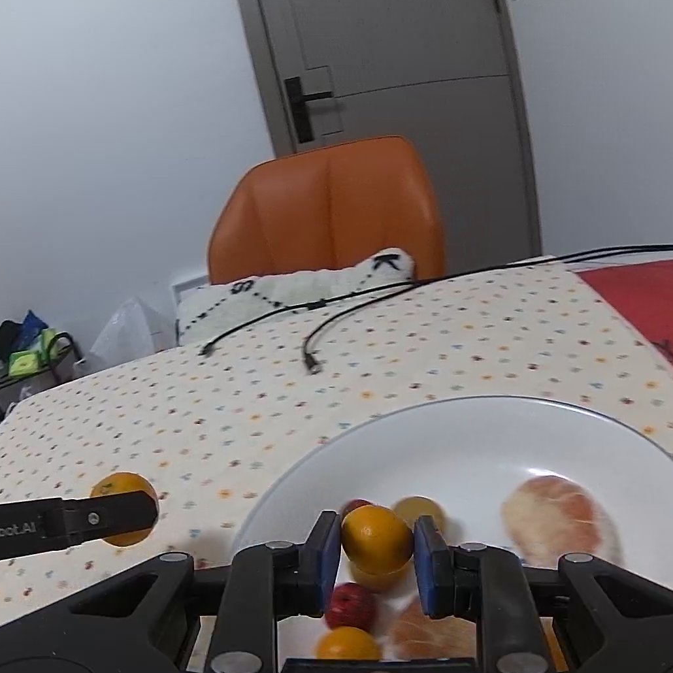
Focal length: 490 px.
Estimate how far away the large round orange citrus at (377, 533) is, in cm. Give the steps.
Actual span ≈ 1.9 cm
Edges: (377, 506), (377, 574)
Span in the image = 574 − 506 = 68 px
Depth = focal length × actual span ÷ span in the image = 490 × 1.9 ÷ 68 = 13.7 cm
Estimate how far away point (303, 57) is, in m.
1.293
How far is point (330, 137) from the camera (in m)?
1.461
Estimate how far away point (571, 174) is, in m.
1.305
